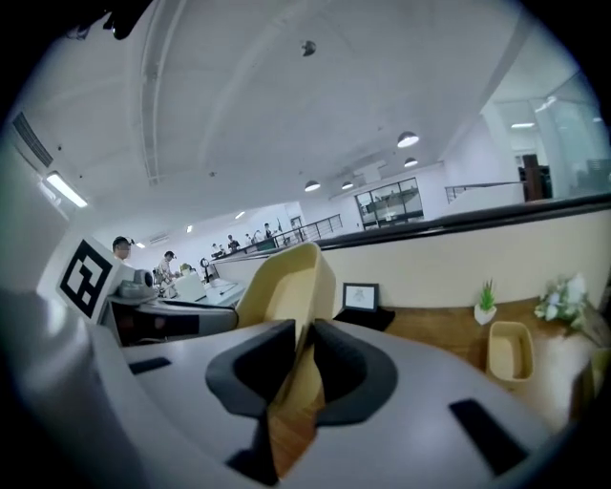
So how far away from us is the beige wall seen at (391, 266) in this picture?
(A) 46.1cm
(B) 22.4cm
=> (A) 46.1cm
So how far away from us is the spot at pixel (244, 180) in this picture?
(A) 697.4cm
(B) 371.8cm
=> (B) 371.8cm
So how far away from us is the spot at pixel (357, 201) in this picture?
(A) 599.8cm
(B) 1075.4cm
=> (A) 599.8cm
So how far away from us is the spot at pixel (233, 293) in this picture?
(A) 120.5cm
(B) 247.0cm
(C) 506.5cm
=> (A) 120.5cm
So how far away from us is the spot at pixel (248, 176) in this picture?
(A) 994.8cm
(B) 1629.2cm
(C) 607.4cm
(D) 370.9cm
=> (D) 370.9cm
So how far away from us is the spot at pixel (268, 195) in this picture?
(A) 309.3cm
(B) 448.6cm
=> (B) 448.6cm
